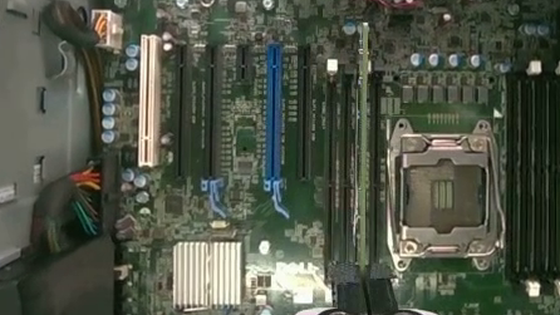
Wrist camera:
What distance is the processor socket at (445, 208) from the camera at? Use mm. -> I'd say 338 mm.
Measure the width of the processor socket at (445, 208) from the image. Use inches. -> Something like 3.0 in.
